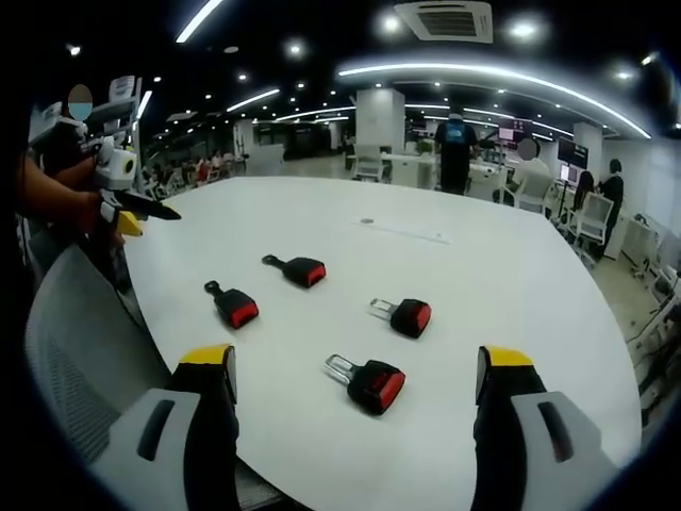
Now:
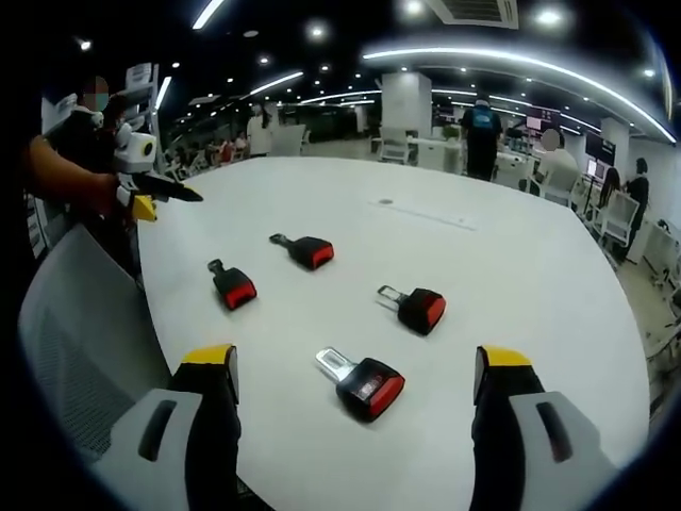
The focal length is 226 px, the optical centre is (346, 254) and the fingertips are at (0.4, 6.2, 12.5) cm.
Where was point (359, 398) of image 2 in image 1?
[370, 394]
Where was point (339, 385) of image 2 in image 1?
[350, 385]
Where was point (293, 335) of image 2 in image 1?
[298, 347]
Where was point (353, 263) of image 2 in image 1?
[344, 280]
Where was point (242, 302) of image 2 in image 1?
[245, 321]
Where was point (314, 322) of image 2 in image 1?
[316, 334]
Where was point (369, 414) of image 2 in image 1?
[380, 407]
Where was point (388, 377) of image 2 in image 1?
[392, 373]
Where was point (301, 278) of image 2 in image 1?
[297, 296]
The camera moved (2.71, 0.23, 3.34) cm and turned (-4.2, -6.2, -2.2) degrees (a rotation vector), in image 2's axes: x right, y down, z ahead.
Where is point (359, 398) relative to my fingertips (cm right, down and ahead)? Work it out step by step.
In image 1: (370, 394)
Lens distortion: large, but it has little effect on this depth
Without the rotation = (370, 394) rotated by (4.2, 6.2, 2.2) degrees = (389, 375)
Shift in x = 389 − 359 = 30 px
Pixels from centre = 389 − 346 = 43 px
Depth = (focal length × move right − pixels from centre × move ahead) ÷ shift = (226 × 2.71 − 43 × 3.34) ÷ 30 = (612.46 − 143.62) ÷ 30 = 468.84 ÷ 30 = 15.6 cm
Right of the camera ≈ 1.0 cm
Down from the camera ≈ 11.7 cm
Offset = (right, down, depth) − fingertips = (1.0, 11.7, 15.6) − (0.4, 6.2, 12.5) = (0.6, 5.5, 3.1) cm
If I closed now, would that point be between the fingertips? no
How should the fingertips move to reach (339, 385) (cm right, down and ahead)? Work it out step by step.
In image 1: (350, 385)
Lens distortion: large, but it has little effect on this depth
Without the rotation = (350, 385) rotated by (4.2, 6.2, 2.2) degrees = (369, 365)
Shift in x = 369 − 339 = 30 px
Pixels from centre = 369 − 346 = 23 px
Depth = (focal length × move right − pixels from centre × move ahead) ÷ shift = (226 × 2.71 − 23 × 3.34) ÷ 30 = (612.46 − 76.82) ÷ 30 = 535.64 ÷ 30 = 17.9 cm
Right of the camera ≈ -0.6 cm
Down from the camera ≈ 11.9 cm
Offset = (right, down, depth) − fingertips = (-0.6, 11.9, 17.9) − (0.4, 6.2, 12.5) = (-1.0, 5.7, 5.4) cm
If I closed now, would that point be between the fingertips? no
